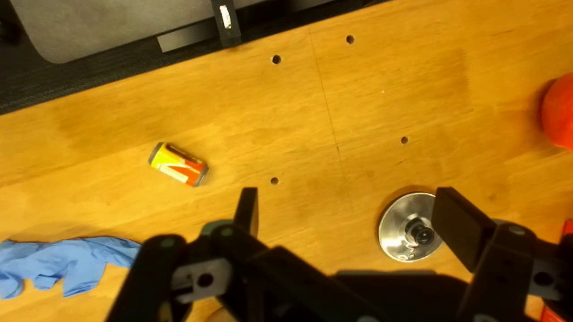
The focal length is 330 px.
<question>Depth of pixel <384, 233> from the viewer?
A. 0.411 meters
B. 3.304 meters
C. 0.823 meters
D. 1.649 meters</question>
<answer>A</answer>
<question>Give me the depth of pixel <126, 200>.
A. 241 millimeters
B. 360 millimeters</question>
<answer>B</answer>
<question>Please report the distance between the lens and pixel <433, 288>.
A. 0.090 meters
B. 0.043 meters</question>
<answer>A</answer>
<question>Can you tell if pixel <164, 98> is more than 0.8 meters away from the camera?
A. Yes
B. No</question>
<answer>B</answer>
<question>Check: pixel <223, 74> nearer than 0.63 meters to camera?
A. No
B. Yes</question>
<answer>B</answer>
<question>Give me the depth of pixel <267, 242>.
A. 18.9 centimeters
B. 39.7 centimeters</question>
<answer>B</answer>
